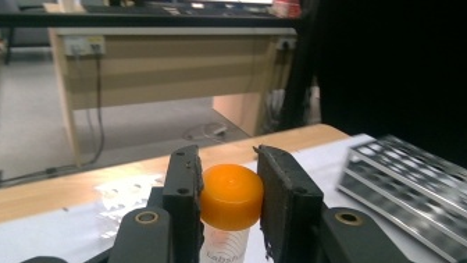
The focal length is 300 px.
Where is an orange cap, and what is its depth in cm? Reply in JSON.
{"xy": [231, 198], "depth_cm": 9.4}
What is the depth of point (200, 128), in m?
2.149
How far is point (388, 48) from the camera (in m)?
1.130
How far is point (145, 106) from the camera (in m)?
2.428
